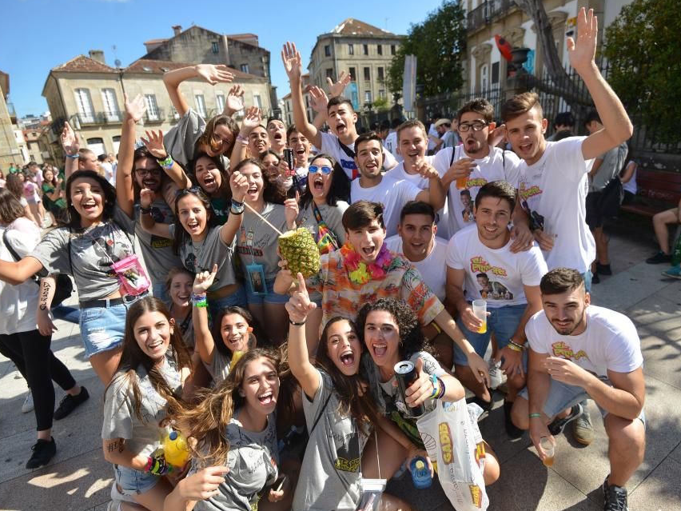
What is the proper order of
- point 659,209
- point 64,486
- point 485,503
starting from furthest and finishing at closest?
point 659,209, point 64,486, point 485,503

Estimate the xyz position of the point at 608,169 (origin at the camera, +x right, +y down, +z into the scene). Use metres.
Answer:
(3.42, -1.10, 4.98)

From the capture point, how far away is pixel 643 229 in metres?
6.09

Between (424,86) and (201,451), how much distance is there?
23.0 m

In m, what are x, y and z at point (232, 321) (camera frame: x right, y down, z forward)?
(-0.78, 0.47, 2.80)

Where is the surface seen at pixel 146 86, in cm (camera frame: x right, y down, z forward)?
(-1485, -1291, 2974)

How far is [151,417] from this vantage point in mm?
2334

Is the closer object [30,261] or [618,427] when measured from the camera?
[618,427]

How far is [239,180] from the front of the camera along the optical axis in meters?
2.81

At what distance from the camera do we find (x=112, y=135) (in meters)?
28.9

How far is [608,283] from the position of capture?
4911 mm

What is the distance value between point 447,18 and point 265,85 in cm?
1954

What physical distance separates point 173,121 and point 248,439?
3448 cm

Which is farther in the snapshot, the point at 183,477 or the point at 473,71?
the point at 473,71

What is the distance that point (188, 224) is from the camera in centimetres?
298

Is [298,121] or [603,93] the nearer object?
[603,93]

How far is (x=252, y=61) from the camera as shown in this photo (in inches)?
1442

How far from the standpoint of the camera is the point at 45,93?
106 feet

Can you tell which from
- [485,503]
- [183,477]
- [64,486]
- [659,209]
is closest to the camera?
[485,503]

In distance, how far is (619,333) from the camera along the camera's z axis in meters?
2.21

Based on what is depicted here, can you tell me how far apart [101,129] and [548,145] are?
108 ft

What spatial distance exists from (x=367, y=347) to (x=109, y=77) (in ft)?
110

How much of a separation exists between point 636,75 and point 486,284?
5.91 metres
